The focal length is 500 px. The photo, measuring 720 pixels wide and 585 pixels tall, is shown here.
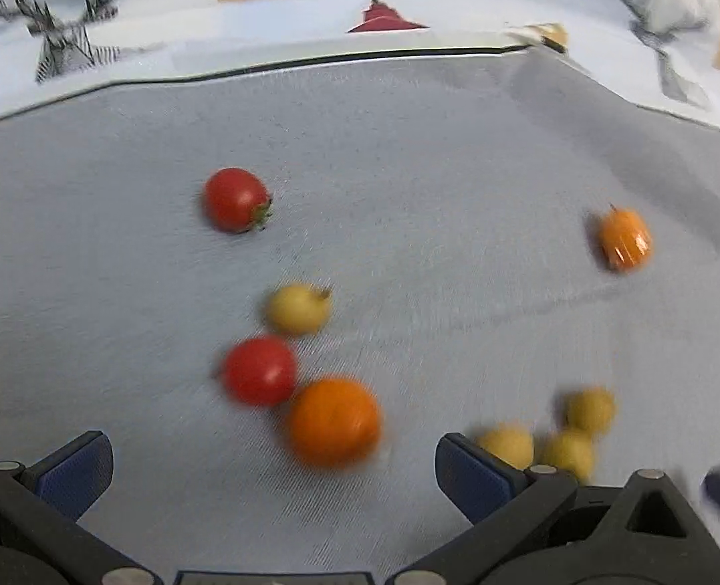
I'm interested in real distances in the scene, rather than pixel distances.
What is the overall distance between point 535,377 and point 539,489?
0.517 ft

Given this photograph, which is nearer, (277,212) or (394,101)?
(277,212)

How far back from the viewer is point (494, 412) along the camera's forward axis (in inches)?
8.80

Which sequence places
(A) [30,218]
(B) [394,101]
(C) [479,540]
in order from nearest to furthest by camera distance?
(C) [479,540]
(A) [30,218]
(B) [394,101]

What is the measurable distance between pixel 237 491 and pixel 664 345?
257mm

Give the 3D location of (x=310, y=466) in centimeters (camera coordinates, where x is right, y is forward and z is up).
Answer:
(-1.9, 19.5, -7.1)

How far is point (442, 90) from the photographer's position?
1.060 feet

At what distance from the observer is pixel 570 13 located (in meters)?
0.421

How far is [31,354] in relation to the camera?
19.0cm

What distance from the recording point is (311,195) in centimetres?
26.3

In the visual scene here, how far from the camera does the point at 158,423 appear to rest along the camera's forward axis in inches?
7.47

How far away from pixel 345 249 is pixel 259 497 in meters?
0.127

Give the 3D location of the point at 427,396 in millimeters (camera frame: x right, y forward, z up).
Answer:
(31, 221, -46)

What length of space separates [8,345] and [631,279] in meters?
0.354

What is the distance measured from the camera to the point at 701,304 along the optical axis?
289 mm

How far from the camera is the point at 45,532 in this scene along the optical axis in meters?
0.060

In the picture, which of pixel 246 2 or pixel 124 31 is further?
pixel 246 2

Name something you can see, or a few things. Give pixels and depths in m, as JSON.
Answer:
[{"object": "red tomato", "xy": [259, 372], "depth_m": 0.194}, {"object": "orange", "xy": [334, 420], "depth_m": 0.182}, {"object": "yellow fruit", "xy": [297, 308], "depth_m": 0.211}]
